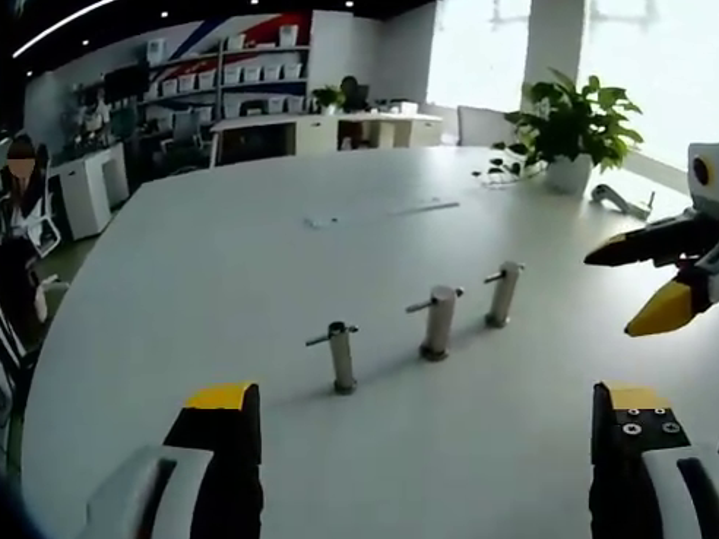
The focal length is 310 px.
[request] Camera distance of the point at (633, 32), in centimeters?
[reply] Roughly 112.6 centimeters from the viewpoint.
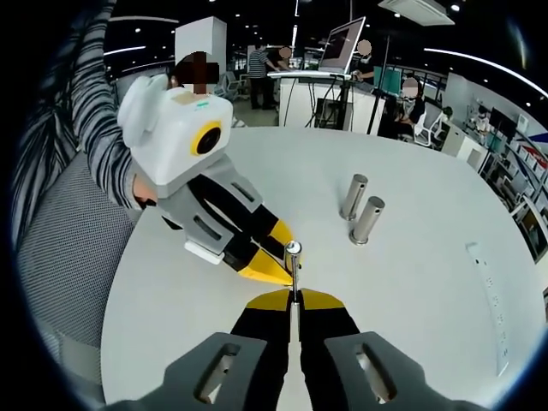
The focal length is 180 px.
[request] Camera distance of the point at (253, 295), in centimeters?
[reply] Roughly 16.6 centimeters from the viewpoint.
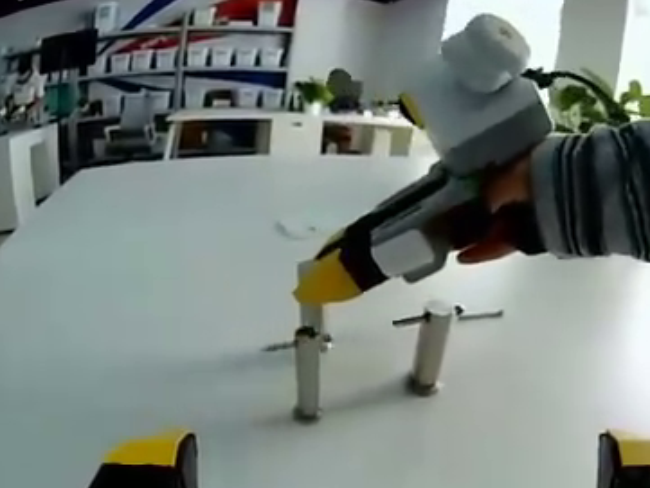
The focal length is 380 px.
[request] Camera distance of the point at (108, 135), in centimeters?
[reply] Roughly 407.7 centimeters from the viewpoint.
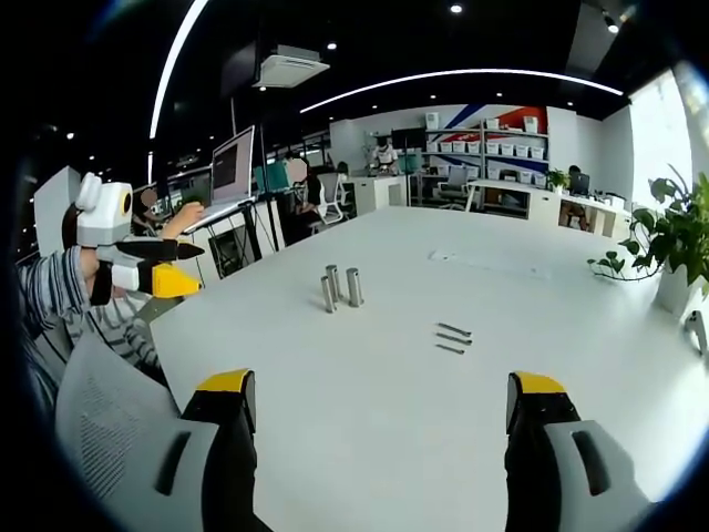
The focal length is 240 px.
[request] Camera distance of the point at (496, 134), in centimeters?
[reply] Roughly 391.2 centimeters from the viewpoint.
